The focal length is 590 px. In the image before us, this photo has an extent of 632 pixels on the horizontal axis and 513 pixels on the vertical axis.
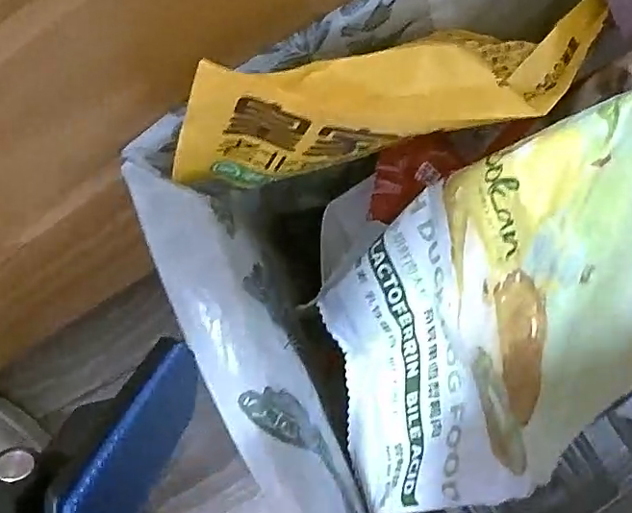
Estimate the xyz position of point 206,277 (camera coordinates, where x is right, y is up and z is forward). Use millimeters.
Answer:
(-31, -6, 168)

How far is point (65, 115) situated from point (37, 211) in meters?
0.051

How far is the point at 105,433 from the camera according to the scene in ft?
0.291

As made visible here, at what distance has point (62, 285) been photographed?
0.842 ft

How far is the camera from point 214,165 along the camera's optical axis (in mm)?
166

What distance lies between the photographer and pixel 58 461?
0.269ft

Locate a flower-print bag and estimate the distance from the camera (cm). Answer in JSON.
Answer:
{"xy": [273, 401], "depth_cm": 16.5}

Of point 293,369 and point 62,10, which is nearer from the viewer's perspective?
point 62,10

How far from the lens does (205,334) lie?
0.536ft

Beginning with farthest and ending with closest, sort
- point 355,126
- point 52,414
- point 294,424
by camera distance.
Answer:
point 52,414
point 294,424
point 355,126

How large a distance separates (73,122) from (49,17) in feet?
0.143

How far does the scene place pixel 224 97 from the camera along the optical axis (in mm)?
137

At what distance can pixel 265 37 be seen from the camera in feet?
0.526

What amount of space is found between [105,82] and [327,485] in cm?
12.7

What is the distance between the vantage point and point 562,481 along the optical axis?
7.36 inches

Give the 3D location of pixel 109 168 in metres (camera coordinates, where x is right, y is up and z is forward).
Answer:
(-0.068, 0.027, 0.185)
